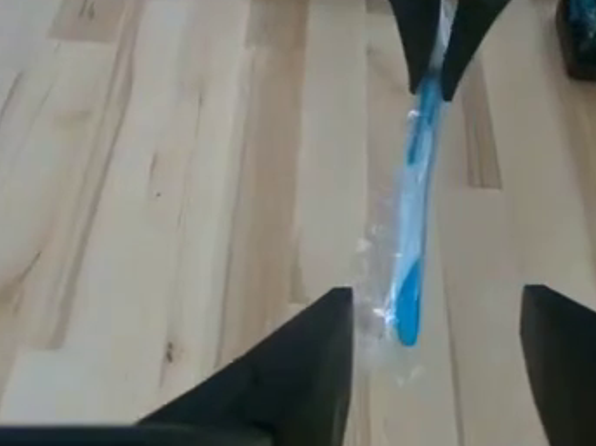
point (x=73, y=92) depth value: 15.3 in
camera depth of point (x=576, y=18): 15.7 in
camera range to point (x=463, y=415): 11.0 in
